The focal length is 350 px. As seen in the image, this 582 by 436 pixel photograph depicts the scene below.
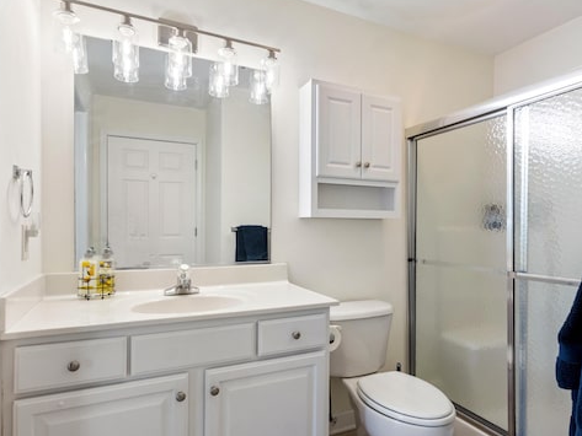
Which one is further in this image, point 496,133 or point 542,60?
point 542,60

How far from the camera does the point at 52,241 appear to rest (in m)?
1.53

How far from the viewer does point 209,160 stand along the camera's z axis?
179cm

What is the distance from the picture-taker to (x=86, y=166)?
159cm

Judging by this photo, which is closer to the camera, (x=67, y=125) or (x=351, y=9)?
(x=67, y=125)

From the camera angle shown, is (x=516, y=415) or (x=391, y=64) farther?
(x=391, y=64)

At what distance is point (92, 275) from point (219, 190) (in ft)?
2.20

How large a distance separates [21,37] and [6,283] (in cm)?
82

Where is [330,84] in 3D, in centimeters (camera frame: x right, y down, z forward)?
(21, -71, 189)

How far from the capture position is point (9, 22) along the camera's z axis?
1115 mm

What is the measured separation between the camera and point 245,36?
1.88 metres

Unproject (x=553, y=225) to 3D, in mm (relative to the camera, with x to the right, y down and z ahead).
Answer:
(1183, 34, 1545)

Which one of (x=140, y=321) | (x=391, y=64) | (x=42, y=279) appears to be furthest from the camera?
(x=391, y=64)

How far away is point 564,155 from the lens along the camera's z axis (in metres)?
1.50

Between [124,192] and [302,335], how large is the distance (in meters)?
1.03

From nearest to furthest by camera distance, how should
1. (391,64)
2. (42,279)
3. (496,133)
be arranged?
(42,279) → (496,133) → (391,64)

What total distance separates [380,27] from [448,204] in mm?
1177

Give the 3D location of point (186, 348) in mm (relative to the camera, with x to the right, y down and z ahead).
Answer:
(-352, 443, 1204)

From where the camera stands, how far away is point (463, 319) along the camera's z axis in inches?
77.7

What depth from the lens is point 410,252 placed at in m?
2.27

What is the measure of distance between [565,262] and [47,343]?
6.47 feet

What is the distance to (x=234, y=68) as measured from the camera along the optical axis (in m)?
1.82

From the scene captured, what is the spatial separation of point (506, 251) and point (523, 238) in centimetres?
11
